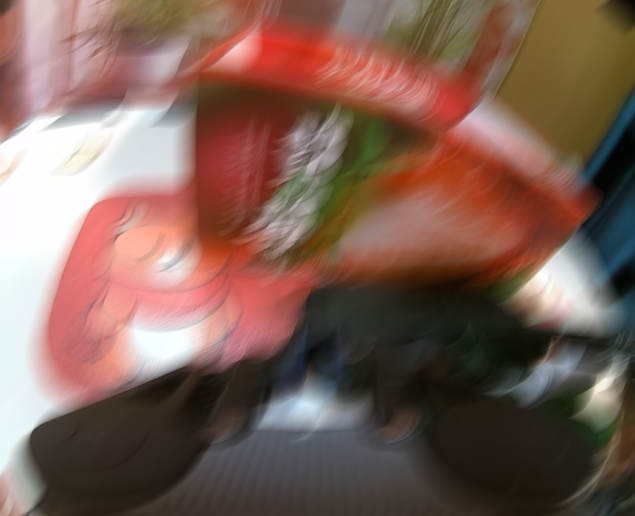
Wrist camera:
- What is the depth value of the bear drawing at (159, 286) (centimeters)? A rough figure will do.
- 17 centimeters.
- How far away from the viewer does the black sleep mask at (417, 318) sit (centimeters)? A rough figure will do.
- About 18 centimeters.
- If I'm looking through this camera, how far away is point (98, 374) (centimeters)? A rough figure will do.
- That's 12 centimeters.
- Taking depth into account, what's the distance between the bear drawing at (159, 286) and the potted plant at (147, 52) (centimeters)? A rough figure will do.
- 49 centimeters or so.
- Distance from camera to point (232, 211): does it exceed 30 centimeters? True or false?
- False.
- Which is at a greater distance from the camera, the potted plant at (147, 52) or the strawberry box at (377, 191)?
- My answer is the potted plant.
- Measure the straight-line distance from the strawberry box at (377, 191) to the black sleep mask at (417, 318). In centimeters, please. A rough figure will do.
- Somewhere around 9 centimeters.
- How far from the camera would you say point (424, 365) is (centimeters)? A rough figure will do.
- 9 centimeters or so.
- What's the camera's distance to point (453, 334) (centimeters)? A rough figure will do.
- Looks like 19 centimeters.
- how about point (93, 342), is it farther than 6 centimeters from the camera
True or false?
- True.
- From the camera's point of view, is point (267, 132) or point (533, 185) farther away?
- The farther one is point (533, 185).
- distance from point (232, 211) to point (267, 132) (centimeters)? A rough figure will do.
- It's about 5 centimeters.
